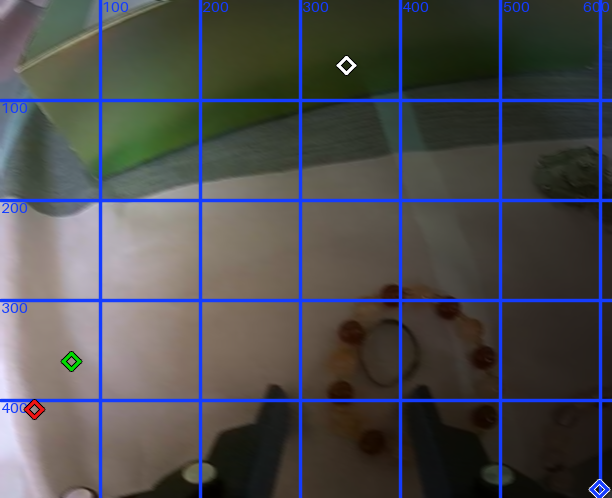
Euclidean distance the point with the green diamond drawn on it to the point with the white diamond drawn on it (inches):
6
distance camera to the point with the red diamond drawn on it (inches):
4
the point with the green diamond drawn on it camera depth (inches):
5
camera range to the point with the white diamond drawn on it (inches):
6
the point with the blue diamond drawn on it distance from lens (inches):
4
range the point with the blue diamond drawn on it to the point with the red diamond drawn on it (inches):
8
